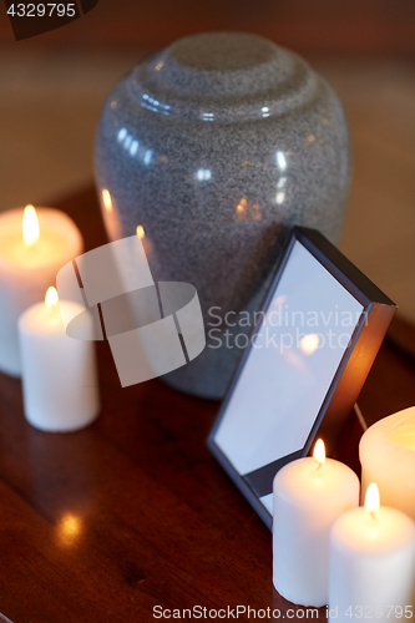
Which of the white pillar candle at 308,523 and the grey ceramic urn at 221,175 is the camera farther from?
the grey ceramic urn
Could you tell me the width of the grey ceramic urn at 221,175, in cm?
approximately 17.5 cm
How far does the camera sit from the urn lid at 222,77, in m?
approximately 0.733 m
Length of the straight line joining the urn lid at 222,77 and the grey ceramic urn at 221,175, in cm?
approximately 7.0 cm
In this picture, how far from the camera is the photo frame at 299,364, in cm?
approximately 70.8 cm
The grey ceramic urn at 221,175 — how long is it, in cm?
approximately 25.3 cm
